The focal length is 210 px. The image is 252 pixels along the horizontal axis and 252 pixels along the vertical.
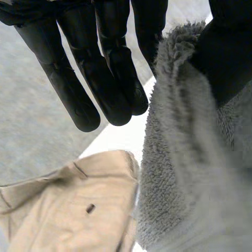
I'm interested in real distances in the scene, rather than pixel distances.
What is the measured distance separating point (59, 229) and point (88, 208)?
0.054 meters

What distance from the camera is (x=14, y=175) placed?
2.038 ft

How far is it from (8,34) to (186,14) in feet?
1.815

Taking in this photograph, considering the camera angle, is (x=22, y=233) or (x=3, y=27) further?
(x=3, y=27)

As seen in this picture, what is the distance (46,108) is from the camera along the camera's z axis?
0.615 metres

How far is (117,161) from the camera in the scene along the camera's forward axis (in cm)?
35.7

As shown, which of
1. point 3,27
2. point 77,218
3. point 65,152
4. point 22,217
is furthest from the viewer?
point 65,152

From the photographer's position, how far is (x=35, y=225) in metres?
0.379

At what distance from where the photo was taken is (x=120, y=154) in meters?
0.358

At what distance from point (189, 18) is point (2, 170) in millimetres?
771

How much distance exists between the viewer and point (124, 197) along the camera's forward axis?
0.315m

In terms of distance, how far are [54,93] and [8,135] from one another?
17.0 centimetres

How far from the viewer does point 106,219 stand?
29.5 cm

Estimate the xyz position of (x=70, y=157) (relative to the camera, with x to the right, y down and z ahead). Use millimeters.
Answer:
(-174, 101, 666)

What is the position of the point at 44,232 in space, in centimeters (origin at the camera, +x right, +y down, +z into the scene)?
(-13.4, 17.7, 34.7)

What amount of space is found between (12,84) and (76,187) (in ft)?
1.144

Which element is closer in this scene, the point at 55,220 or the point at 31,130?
the point at 55,220

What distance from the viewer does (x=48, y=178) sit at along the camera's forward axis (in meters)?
0.424

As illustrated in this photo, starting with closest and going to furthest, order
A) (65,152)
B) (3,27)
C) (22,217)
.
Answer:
(22,217) < (3,27) < (65,152)

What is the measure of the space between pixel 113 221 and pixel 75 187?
0.504 feet

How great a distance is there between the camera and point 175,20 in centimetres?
69.6

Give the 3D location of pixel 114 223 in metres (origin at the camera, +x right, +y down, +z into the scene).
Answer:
(-0.016, 0.135, 0.284)

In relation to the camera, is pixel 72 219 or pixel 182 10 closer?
pixel 72 219
